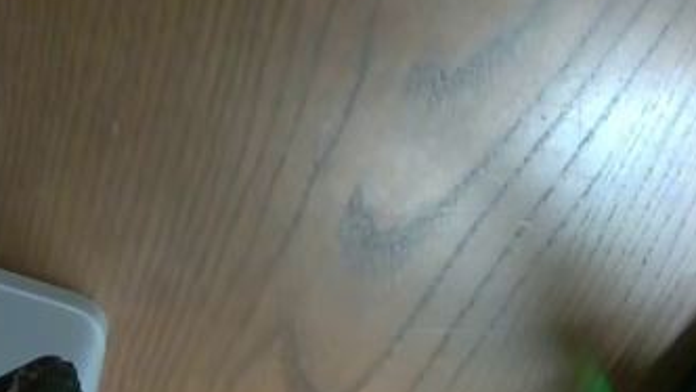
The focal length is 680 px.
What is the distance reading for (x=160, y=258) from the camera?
0.942 ft

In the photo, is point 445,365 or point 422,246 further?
point 445,365

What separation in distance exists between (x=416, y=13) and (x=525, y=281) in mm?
135

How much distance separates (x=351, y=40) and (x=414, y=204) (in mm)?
74

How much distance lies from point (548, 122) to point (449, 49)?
5.2cm

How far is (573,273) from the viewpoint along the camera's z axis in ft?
1.003

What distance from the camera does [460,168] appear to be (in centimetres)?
27.5

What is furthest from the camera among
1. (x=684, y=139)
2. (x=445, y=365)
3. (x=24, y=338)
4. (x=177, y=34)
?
(x=445, y=365)

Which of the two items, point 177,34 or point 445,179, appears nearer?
point 177,34

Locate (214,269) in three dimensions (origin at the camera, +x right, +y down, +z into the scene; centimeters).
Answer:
(-5.5, 3.0, 29.1)

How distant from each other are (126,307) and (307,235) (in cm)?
8.3

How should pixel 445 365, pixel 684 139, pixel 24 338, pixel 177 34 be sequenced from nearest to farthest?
1. pixel 177 34
2. pixel 684 139
3. pixel 24 338
4. pixel 445 365

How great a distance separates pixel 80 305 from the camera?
29.3 centimetres

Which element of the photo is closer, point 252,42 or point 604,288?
point 252,42

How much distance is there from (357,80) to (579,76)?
0.286ft

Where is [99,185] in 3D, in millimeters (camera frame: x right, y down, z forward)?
(-95, -4, 269)

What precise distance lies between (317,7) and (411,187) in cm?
8.2

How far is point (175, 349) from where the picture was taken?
0.311m

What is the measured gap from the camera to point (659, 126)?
0.271 meters

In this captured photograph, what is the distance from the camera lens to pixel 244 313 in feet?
0.995

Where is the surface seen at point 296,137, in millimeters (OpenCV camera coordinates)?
(-19, -23, 264)

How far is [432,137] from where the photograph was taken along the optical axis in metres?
0.268

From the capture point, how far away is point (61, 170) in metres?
0.265
